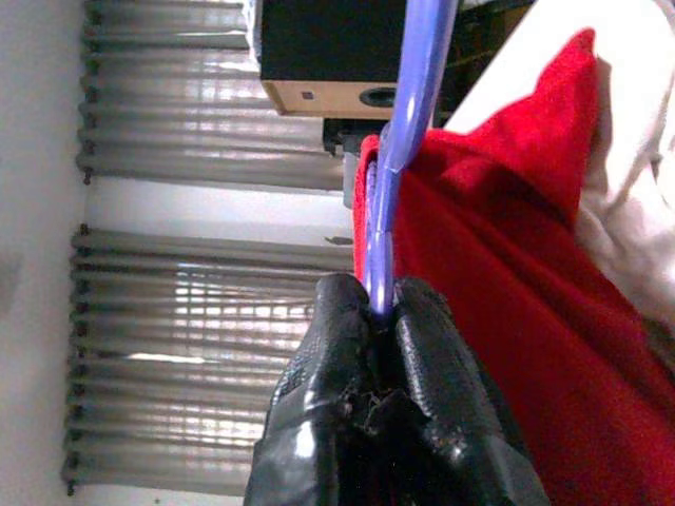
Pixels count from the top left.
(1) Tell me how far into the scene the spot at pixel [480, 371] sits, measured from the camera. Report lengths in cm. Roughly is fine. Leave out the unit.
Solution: 7
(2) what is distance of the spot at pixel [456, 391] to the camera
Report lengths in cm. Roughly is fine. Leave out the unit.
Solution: 6
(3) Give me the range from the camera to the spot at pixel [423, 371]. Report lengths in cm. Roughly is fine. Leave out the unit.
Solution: 6
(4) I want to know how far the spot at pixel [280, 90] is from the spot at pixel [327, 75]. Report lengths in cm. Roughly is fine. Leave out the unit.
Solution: 15
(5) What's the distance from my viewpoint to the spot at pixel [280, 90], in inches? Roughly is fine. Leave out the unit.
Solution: 37
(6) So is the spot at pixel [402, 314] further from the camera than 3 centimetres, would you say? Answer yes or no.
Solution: Yes
